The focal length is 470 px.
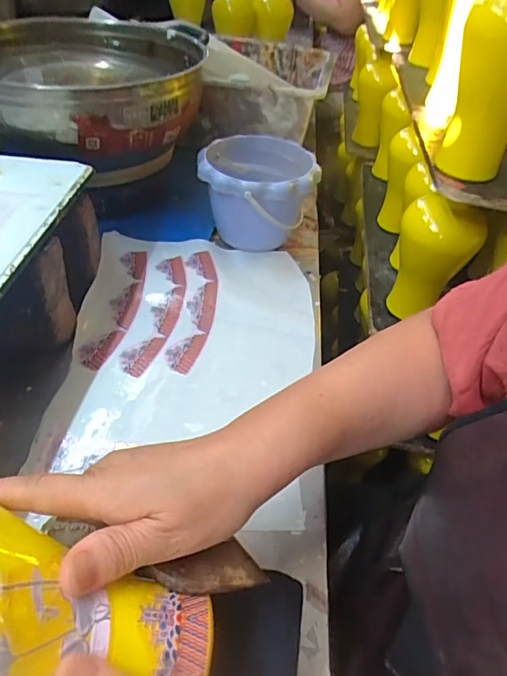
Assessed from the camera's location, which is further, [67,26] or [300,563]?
[67,26]

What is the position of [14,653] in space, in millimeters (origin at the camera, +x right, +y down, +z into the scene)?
(-96, 126, 189)

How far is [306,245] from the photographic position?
2.299ft

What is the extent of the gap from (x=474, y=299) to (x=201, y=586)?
0.823 feet

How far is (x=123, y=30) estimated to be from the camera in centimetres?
75.6

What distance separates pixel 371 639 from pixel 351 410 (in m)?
0.192

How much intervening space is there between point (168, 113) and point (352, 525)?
50.7 centimetres

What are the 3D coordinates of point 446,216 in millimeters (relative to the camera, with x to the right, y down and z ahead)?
(234, -148, 572)

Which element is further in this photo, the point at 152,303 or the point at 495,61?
the point at 152,303

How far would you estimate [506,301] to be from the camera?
0.282m

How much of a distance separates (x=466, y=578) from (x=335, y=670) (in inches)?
7.43

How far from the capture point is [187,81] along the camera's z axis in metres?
0.573

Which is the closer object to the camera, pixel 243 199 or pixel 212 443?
pixel 212 443

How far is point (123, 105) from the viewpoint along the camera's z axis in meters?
0.538

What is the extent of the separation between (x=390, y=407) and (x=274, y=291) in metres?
0.306

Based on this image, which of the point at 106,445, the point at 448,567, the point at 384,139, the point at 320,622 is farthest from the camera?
the point at 384,139

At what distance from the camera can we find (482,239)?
0.586 meters

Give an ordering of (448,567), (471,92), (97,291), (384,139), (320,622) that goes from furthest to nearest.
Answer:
(384,139)
(97,291)
(471,92)
(320,622)
(448,567)

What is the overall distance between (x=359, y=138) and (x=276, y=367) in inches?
37.77

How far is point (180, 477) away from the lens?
247 mm

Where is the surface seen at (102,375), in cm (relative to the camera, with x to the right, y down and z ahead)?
(-15.3, 3.8, 47.9)

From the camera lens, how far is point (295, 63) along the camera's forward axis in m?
1.220

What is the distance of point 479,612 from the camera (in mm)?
220
